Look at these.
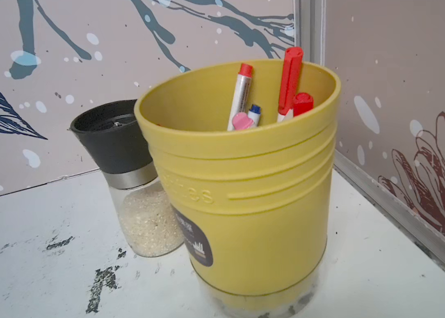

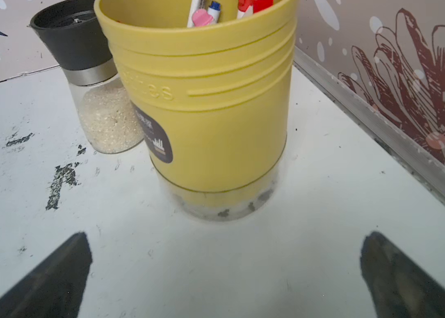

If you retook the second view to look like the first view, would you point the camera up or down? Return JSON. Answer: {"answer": "up"}
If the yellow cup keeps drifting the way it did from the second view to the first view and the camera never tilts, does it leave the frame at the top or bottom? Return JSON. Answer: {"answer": "bottom"}
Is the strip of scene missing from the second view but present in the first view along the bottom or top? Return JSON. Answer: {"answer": "top"}
